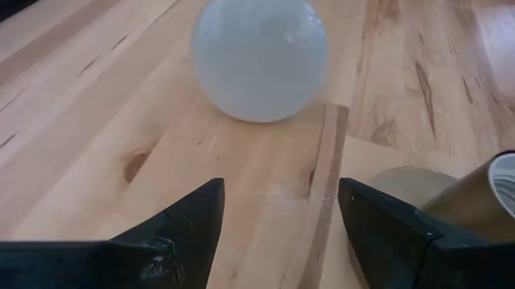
(1) In this wrist-cam shot, is the socket located at [475, 200] on the left or the right side of the fingers?
Solution: right
